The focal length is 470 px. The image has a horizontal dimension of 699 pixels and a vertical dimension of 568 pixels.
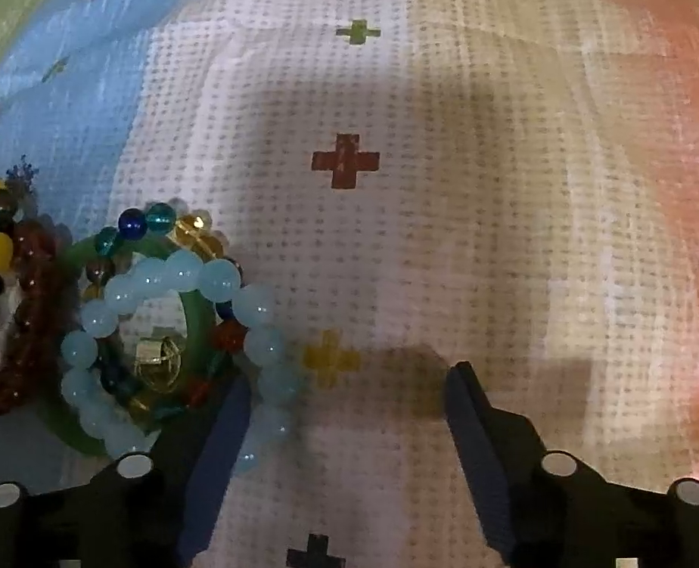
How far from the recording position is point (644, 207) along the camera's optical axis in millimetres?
128

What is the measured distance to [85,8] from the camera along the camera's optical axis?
0.593ft

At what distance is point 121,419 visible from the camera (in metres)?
0.117

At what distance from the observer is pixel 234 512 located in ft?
0.376

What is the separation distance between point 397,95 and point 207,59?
75 mm

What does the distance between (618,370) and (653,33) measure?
0.146m

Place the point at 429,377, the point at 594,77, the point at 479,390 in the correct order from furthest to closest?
the point at 594,77 > the point at 429,377 > the point at 479,390

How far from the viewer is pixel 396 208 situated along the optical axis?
13.3cm

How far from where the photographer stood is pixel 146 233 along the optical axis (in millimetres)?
131

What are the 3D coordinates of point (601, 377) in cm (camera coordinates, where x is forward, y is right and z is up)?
(11.7, 7.1, -2.7)

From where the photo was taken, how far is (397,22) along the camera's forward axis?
0.501 feet

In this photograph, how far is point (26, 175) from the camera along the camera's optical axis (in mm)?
155

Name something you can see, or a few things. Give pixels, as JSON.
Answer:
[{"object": "pale blue bracelet", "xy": [175, 347]}, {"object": "green bangle", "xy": [198, 317]}]

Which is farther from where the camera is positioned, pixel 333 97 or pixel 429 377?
pixel 333 97

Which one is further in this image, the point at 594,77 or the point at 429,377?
the point at 594,77

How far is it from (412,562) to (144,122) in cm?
16.8

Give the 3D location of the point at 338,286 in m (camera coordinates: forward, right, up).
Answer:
(0.129, -0.003, -0.001)

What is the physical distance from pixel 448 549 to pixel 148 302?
4.40 inches
